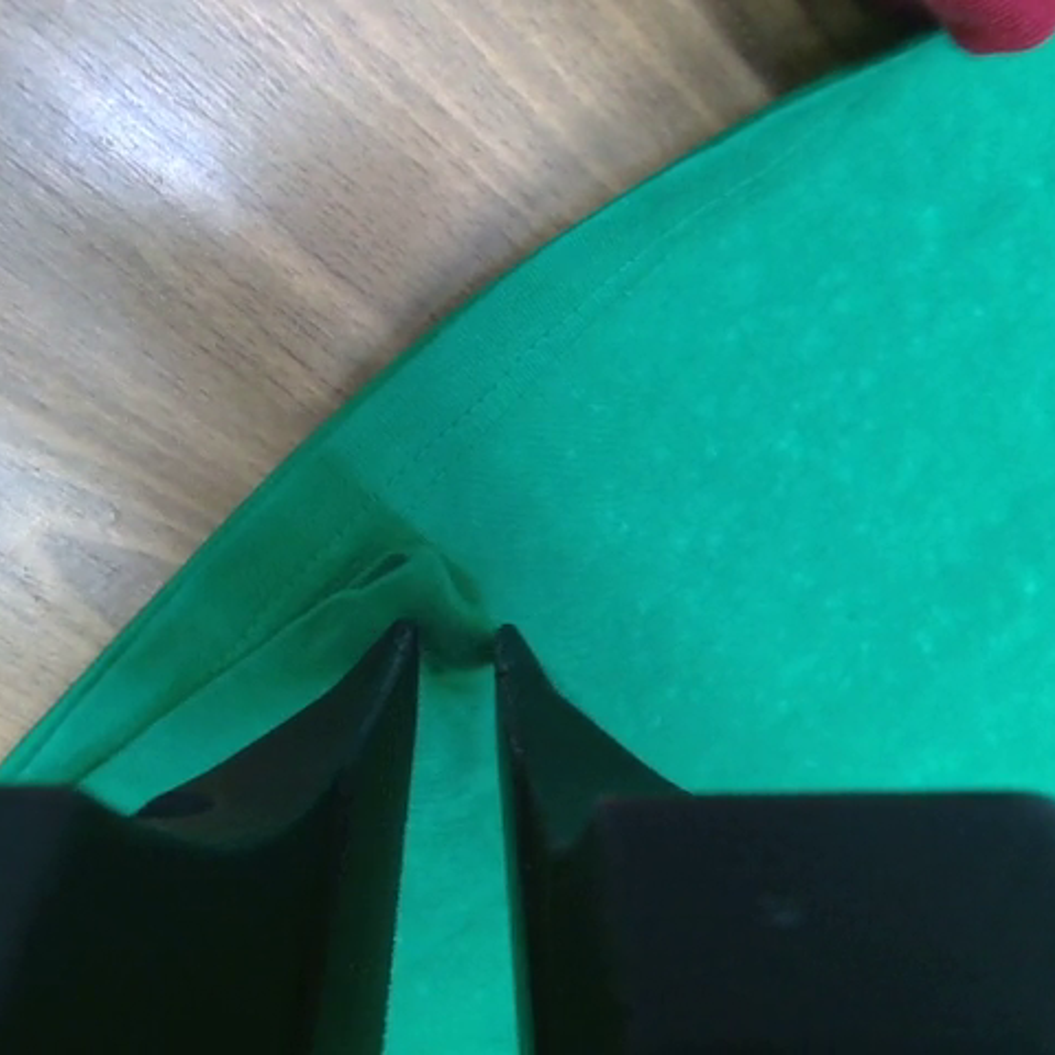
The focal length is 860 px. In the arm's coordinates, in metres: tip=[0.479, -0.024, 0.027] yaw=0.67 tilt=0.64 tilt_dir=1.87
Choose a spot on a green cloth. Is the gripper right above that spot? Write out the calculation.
Green cloth: at (805, 451)
Going straight down, the gripper lands at: (442, 632)
Error right in the picture ~ 0.071 m
Error up in the picture ~ 0.030 m
Picture right, in the arm's axes = (cos(yaw), sin(yaw)) = (cos(0.67), sin(0.67)) = (0.784, 0.621)
Picture up, in the arm's axes = (-sin(yaw), cos(yaw)) = (-0.621, 0.784)
Move = error right * picture right + error up * picture up = 0.071 * (0.784, 0.621) + 0.030 * (-0.621, 0.784) = (0.037, 0.068) m
New position = tip + move = (0.479, -0.024) + (0.037, 0.068) = (0.516, 0.044) m
Length of the move = sqrt(0.037**2 + 0.068**2) = 0.077 m
Lined up (within 0.02 m)? 0.077 >= 0.02, so no
